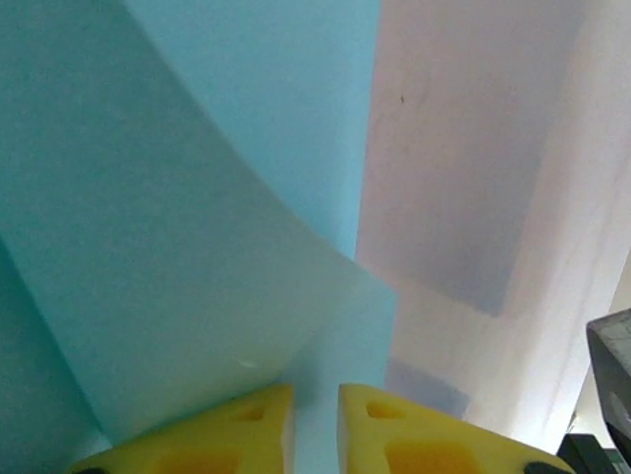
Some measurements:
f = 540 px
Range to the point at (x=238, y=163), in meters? 0.08 m
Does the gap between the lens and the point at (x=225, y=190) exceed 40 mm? Yes
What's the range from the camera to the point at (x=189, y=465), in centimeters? 7 cm
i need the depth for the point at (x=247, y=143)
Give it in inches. 3 in
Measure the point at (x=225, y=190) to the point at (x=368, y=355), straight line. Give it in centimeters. 7 cm
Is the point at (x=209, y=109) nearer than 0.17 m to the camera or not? Yes
